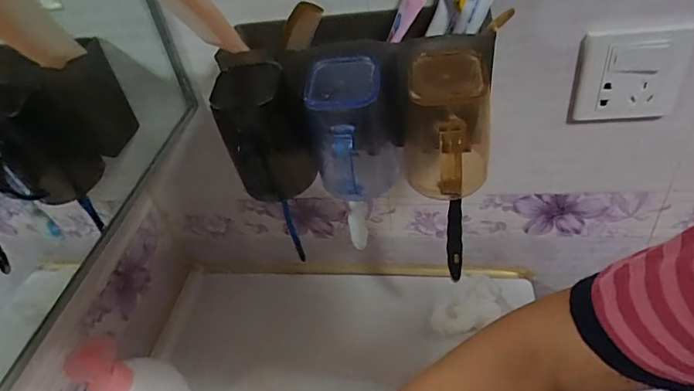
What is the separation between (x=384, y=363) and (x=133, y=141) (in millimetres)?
394

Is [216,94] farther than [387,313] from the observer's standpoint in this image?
No

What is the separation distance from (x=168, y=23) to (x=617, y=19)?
412 millimetres

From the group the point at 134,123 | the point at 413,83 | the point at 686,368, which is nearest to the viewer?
the point at 686,368

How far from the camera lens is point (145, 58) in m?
0.499

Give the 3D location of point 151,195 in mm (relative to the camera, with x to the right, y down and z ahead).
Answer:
(-251, 0, 620)

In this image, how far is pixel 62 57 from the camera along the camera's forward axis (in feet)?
1.437

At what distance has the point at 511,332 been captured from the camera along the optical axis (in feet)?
1.146

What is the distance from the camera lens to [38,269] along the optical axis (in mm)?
773

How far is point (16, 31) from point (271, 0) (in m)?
0.215

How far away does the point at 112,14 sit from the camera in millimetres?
476

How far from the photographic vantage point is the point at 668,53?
0.415 m

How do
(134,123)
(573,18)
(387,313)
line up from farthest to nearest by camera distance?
(387,313)
(134,123)
(573,18)

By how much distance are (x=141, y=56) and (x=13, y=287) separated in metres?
0.565

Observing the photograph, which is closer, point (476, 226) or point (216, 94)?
point (216, 94)

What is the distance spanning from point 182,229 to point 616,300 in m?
0.536

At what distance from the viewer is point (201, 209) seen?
0.637m

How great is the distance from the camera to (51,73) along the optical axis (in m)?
0.443

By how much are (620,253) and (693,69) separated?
0.832 ft

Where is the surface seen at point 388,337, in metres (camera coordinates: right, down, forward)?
(0.050, 0.173, 0.588)

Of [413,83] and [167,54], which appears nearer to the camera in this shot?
[413,83]

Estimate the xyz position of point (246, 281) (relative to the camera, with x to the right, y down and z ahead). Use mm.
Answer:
(-142, 122, 686)

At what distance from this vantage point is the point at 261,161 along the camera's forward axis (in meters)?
0.415
